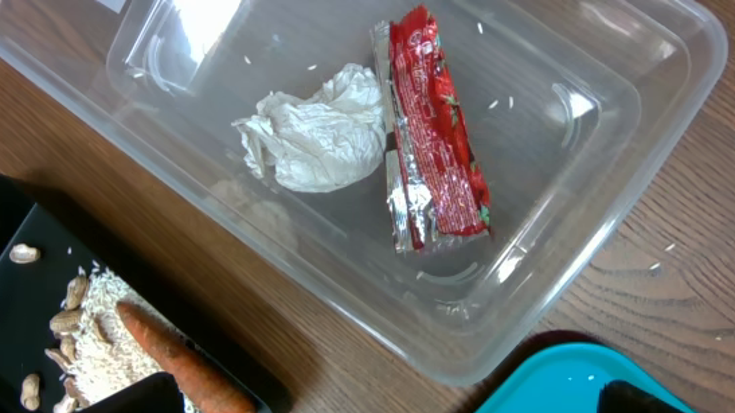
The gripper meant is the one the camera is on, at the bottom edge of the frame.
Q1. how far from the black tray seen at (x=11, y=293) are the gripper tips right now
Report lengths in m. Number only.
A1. 0.377

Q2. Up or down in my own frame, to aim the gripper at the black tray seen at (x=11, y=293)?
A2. down

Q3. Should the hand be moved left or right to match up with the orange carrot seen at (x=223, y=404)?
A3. left

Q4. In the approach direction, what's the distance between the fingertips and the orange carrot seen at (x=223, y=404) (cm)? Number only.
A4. 14.1

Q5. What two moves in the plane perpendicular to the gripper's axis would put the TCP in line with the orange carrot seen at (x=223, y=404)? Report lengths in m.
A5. left 0.110 and down 0.151

